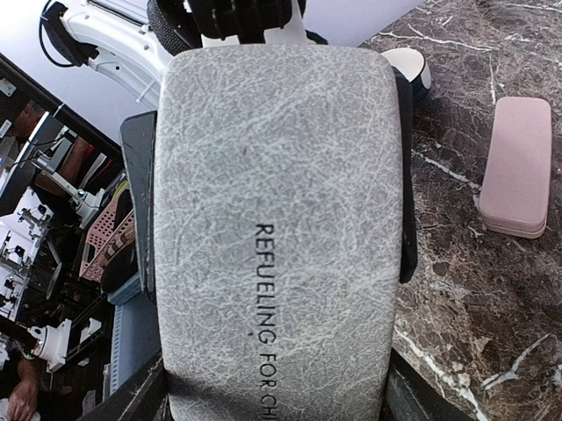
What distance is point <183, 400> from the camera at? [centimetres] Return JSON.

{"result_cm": 7.7}

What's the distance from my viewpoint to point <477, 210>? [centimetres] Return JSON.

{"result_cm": 26.0}

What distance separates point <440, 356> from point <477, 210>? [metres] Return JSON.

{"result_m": 0.149}

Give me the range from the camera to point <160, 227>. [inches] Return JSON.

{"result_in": 3.0}

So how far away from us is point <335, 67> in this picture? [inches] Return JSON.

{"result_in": 2.8}

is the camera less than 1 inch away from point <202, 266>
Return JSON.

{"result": false}

